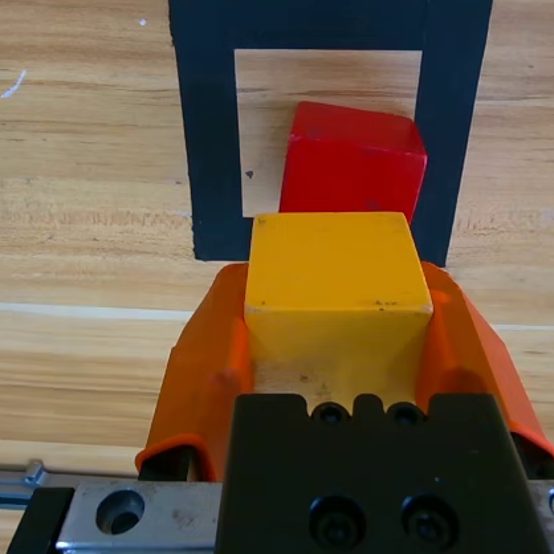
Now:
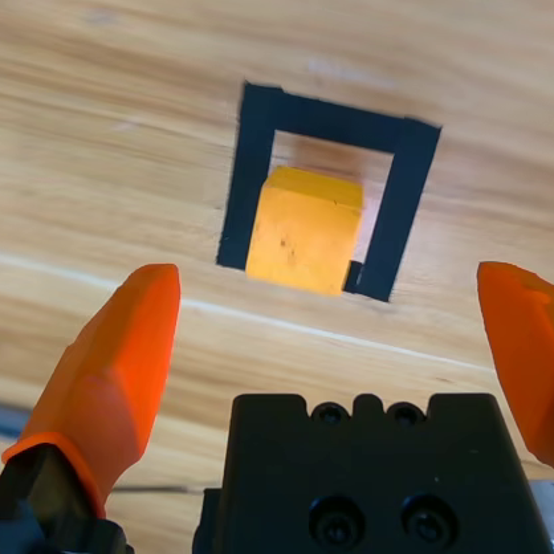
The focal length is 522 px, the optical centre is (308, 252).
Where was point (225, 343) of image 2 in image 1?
hidden
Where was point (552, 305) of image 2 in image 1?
on the gripper
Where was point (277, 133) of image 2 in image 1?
[238, 53]
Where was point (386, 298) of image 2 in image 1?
[443, 262]
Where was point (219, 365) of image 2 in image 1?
hidden
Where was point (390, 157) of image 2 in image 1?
[417, 55]
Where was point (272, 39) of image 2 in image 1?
out of view
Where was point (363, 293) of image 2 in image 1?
hidden
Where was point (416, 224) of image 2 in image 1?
[472, 150]
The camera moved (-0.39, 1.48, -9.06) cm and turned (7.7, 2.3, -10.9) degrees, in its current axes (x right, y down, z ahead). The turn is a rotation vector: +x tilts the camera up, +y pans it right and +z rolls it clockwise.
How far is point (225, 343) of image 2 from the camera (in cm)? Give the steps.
Match in image 1: hidden, so can't triangulate
Estimated depth ≈ 32.0 cm
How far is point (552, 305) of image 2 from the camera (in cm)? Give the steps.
Match in image 1: it moves with the camera, so can't triangulate
Estimated depth ≈ 11.7 cm
